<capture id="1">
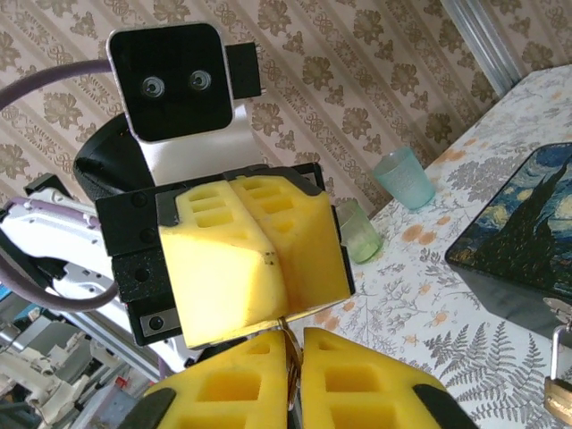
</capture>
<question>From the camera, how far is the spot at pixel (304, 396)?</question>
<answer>6.1 cm.</answer>
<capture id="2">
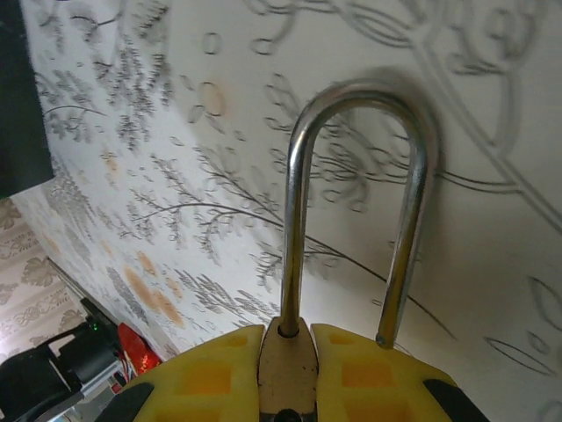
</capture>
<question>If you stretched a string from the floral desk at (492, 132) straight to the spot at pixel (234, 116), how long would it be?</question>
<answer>5.6 cm.</answer>
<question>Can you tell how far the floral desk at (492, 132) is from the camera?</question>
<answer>4.8 cm.</answer>
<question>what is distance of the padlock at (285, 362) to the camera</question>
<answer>7.3 cm.</answer>
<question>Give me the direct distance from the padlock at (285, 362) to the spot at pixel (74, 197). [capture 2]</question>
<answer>23.5 cm.</answer>
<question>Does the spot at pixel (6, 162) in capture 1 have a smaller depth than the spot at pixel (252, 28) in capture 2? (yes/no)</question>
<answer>No.</answer>
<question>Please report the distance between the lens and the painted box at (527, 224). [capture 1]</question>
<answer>31.3 cm.</answer>
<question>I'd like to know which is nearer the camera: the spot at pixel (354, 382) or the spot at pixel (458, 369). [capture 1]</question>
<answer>The spot at pixel (354, 382).</answer>
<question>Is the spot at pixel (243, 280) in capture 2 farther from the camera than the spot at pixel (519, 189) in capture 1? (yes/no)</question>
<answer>No.</answer>
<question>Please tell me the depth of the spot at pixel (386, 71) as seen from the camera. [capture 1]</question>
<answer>74.5 cm.</answer>
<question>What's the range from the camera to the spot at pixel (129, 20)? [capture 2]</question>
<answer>9.4 cm.</answer>
